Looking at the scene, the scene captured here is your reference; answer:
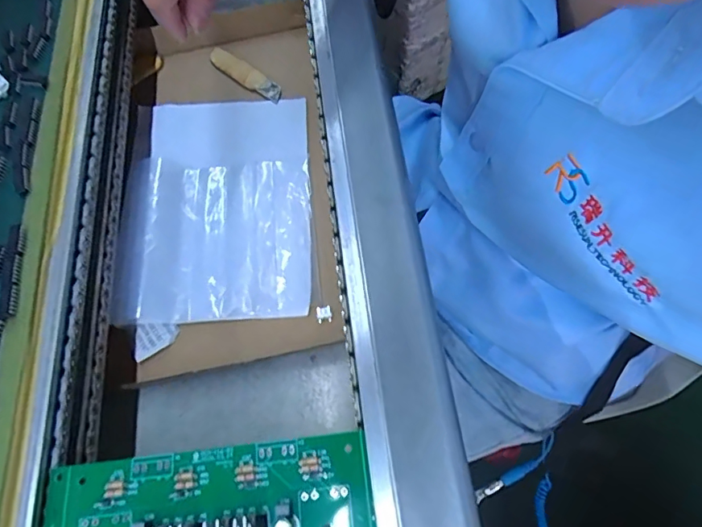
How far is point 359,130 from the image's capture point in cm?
31.6

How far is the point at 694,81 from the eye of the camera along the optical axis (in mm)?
143

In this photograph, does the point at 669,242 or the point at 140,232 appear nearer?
the point at 669,242

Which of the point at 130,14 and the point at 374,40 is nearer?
the point at 374,40

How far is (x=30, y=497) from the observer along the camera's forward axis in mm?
237

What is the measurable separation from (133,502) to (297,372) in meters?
0.150

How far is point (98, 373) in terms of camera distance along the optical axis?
0.301 metres

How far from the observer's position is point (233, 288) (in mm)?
385

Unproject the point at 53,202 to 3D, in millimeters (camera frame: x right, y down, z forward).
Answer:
(-189, -39, 303)

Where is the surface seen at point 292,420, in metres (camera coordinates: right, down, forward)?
(-0.043, 0.116, 0.352)

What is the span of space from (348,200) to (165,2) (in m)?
0.157

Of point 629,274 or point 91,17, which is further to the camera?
point 91,17

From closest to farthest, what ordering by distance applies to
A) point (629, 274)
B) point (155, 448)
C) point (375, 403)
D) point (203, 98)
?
1. point (629, 274)
2. point (375, 403)
3. point (155, 448)
4. point (203, 98)

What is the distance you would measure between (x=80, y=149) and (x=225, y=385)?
0.647ft

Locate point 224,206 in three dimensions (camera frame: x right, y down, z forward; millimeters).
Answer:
(-113, -51, 426)

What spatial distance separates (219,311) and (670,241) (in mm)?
302

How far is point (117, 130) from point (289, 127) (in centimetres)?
15.2

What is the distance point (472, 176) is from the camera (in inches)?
12.18

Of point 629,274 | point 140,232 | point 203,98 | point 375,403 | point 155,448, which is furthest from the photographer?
point 203,98

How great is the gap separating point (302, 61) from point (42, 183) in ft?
1.044

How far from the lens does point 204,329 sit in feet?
1.227

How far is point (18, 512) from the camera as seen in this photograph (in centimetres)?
23.2

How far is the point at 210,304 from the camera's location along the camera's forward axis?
382 millimetres
